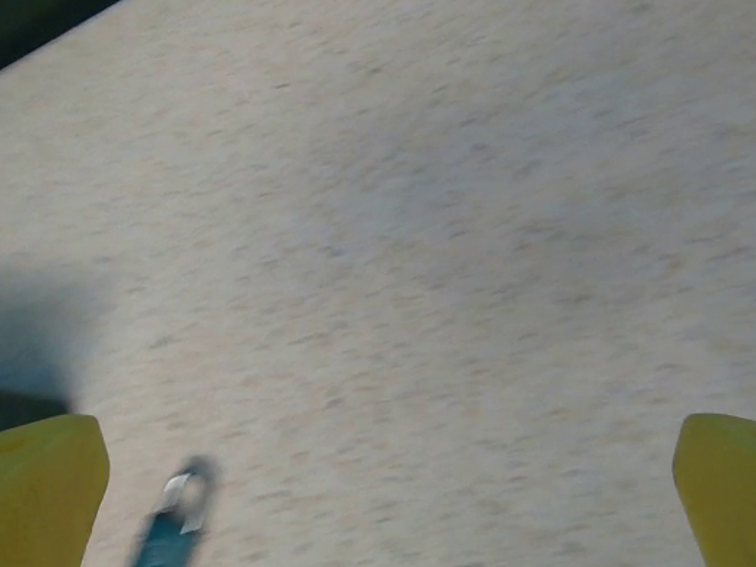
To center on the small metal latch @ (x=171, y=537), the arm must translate left.
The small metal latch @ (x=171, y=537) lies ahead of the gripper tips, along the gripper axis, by 9 cm.
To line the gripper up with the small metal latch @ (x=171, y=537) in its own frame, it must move 16 cm down.
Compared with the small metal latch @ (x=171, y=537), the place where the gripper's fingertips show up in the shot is higher.
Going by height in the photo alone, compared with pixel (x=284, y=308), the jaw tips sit lower.
